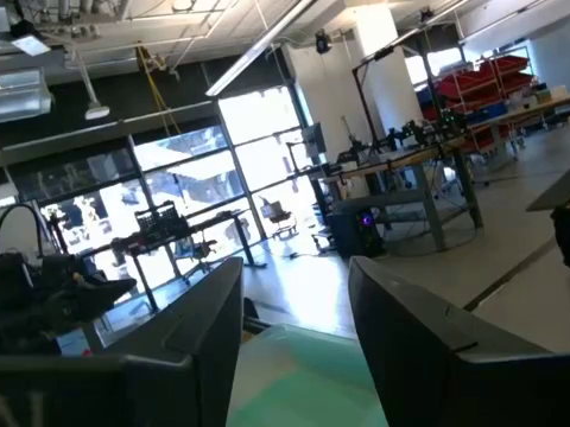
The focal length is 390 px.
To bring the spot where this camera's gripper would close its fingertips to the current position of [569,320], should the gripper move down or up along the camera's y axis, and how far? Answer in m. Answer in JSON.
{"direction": "down", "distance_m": 0.473}

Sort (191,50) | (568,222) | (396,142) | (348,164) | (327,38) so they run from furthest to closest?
(327,38) → (191,50) → (348,164) → (396,142) → (568,222)

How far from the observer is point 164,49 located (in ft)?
13.322

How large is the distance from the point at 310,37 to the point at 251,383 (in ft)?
15.619

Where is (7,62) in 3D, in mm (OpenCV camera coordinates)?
(-2357, -1287, 3144)

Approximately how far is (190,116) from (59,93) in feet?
4.699

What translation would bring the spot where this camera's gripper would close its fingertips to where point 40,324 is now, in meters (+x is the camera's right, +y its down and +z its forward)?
(-0.368, 0.147, 0.446)

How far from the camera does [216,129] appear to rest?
15.542 feet

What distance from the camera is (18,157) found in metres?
3.942

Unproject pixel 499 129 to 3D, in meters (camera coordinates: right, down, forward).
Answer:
(2.058, -0.806, 3.771)

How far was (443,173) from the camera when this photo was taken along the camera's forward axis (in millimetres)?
3598

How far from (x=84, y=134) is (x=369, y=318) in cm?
476.1

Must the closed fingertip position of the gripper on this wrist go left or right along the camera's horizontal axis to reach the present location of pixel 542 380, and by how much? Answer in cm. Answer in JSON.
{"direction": "right", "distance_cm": 2.4}

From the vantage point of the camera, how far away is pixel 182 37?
390.5cm

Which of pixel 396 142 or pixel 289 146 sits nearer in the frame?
pixel 396 142

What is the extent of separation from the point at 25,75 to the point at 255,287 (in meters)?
2.800

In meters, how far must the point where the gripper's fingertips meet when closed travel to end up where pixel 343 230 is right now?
3.706

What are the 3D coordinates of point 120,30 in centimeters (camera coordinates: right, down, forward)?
(-149.4, -166.6, 341.1)

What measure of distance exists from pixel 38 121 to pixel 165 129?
1.338 meters

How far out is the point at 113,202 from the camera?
422.7cm

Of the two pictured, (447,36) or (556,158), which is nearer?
(556,158)

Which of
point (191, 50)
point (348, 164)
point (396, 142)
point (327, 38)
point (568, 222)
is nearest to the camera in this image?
point (568, 222)

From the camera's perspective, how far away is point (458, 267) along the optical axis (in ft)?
8.973

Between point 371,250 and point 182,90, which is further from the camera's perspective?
point 182,90

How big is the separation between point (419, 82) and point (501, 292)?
2.720 metres

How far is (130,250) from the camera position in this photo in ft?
12.045

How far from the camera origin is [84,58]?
3.693m
